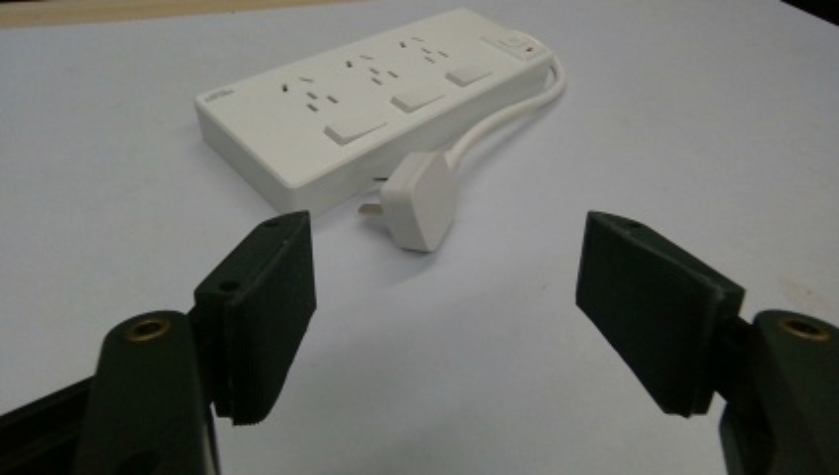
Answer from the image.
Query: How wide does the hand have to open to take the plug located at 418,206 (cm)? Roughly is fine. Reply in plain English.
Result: 4 centimetres or so.
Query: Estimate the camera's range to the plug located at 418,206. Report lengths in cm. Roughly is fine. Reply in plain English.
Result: Roughly 18 centimetres.
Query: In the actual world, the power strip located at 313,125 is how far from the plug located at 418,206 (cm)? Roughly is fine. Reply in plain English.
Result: Estimated: 7 centimetres.
